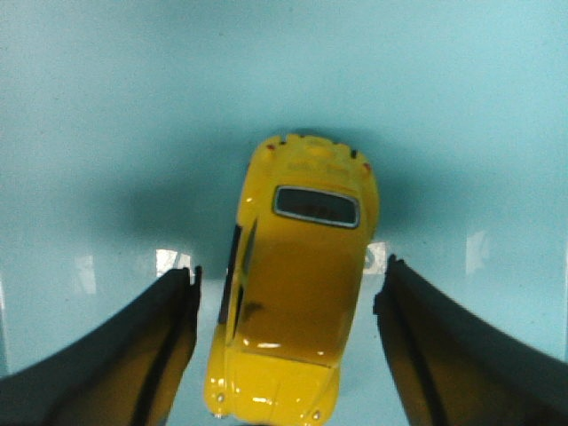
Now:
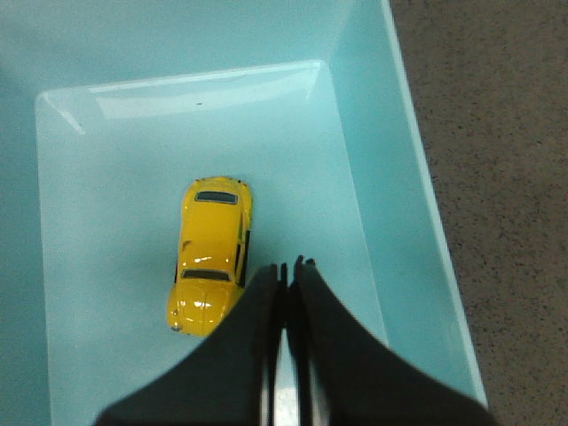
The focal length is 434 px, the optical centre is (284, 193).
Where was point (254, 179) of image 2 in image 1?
[378, 144]
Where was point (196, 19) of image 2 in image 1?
out of view
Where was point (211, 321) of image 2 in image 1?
[282, 421]
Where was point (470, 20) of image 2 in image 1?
out of view
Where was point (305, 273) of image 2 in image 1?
on the gripper
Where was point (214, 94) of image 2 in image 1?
out of view
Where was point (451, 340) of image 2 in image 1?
out of view
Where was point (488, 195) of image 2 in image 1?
out of view
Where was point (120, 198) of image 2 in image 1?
[125, 152]
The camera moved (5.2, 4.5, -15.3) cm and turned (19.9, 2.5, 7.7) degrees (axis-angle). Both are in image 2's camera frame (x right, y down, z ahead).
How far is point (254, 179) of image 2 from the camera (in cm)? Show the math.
In image 1: (378, 144)
Lens distortion: small
Without the rotation = (378, 144) rotated by (-19.9, -2.5, -7.7) degrees = (362, 285)
Shift in x = 362 − 254 = 108 px
Pixels from centre = 362 − 284 = 78 px
Depth = (focal length × move right − pixels from centre × move ahead) ÷ shift = (434 × 5.2 − 78 × (-15.3)) ÷ 108 = (2256.8 − (-1193.4)) ÷ 108 = 3450.2 ÷ 108 = 31.9 cm
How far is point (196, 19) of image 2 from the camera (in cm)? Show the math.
In image 1: out of view, so can't triangulate
Estimated depth ≈ 27.0 cm
